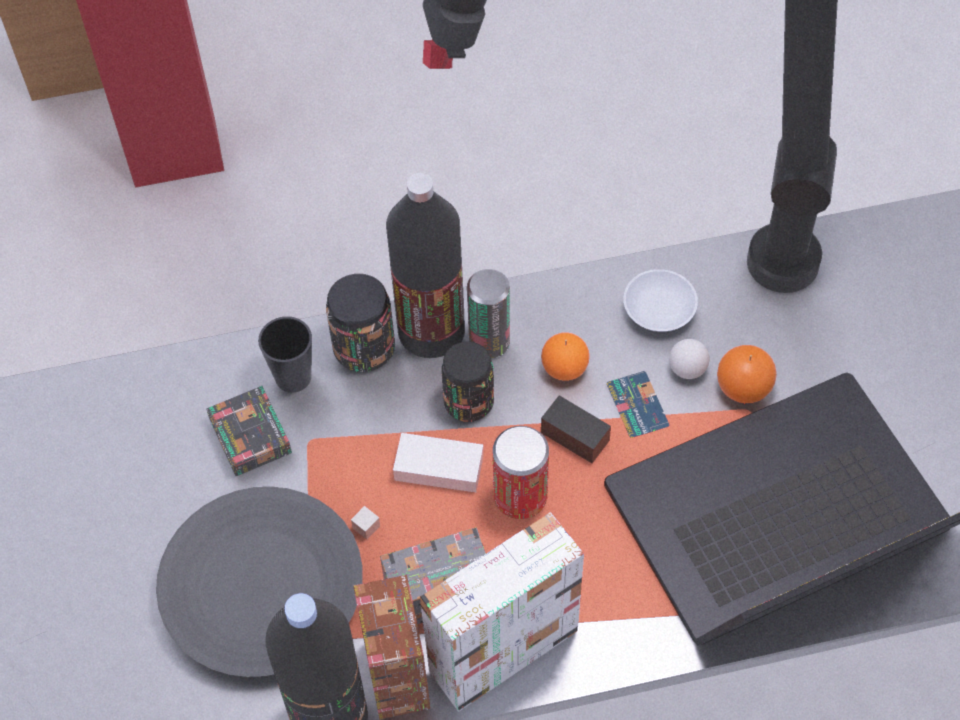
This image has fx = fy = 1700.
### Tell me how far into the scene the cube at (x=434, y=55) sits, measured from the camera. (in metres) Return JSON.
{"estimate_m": 2.02}

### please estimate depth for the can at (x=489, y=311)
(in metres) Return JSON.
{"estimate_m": 2.08}

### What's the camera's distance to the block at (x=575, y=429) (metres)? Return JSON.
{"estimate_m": 2.08}

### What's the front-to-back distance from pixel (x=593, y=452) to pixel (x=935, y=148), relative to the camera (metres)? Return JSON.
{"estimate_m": 1.35}

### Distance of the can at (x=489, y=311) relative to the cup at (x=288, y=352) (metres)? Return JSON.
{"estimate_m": 0.27}

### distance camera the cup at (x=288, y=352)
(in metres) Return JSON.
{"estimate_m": 2.16}

